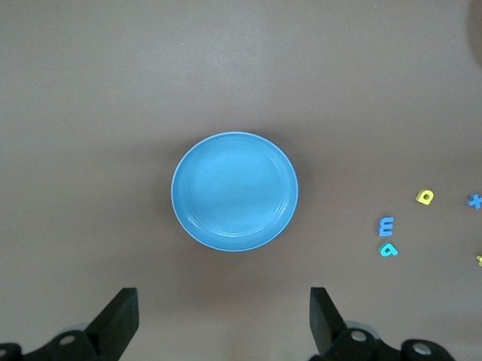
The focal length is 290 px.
how far up or down should you move the gripper, in its own frame, to line up on the blue plate seen at (234, 191)? Use centimeters.
=> 2.3 cm up
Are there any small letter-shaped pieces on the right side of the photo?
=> Yes, there are a few small colourful letters on the right.
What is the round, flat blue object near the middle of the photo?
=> A blue plate
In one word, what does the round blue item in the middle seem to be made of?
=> Plastic
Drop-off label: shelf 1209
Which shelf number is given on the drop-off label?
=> Shelf 1209
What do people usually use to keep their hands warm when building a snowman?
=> Gloves or mittens
Along the gripper's pointing direction, how far is the fingertip plane from the blue plate seen at (234, 191)? Use centimeters.
=> 31.3 cm
